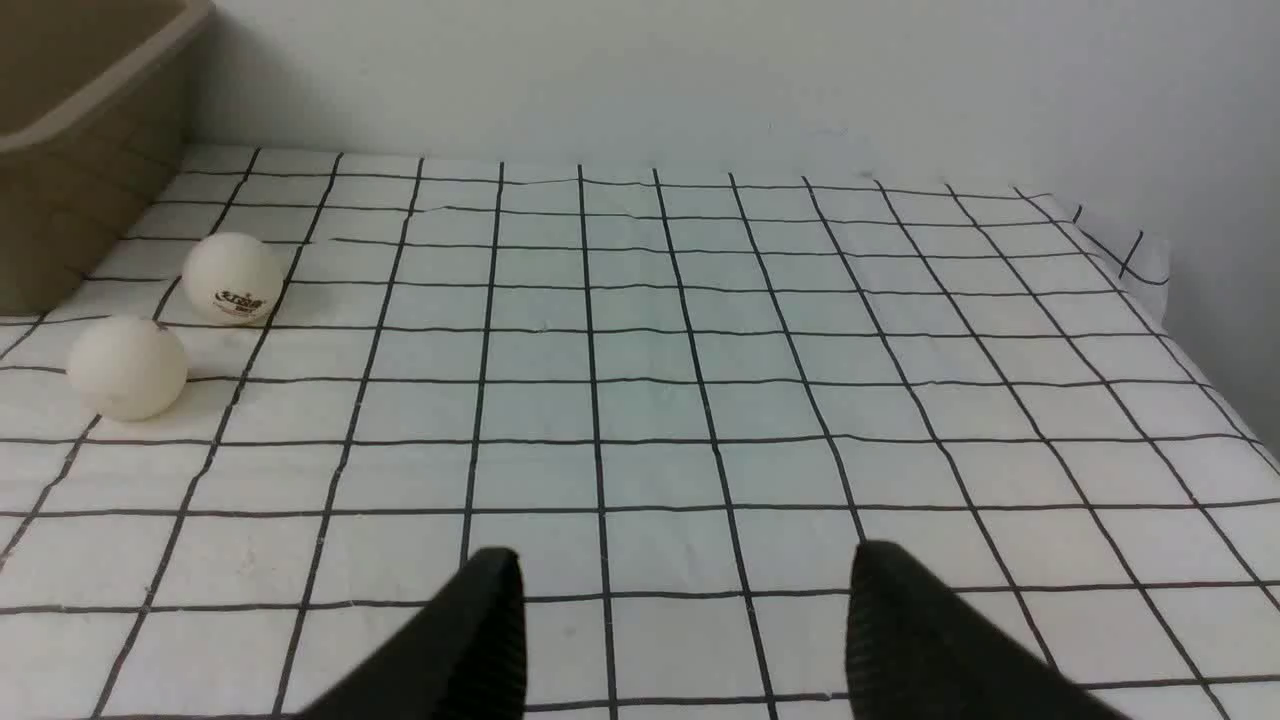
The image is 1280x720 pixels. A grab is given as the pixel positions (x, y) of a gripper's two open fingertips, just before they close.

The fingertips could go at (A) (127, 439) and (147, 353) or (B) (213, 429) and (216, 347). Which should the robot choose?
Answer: A

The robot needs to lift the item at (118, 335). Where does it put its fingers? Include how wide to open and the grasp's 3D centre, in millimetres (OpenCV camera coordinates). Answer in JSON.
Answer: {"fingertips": [[41, 393], [221, 395]], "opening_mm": 66, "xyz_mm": [-205, 7, 354]}

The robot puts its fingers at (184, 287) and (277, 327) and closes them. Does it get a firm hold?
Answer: No

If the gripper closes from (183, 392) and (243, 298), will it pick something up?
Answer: No

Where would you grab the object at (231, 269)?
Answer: [[183, 343], [307, 269]]

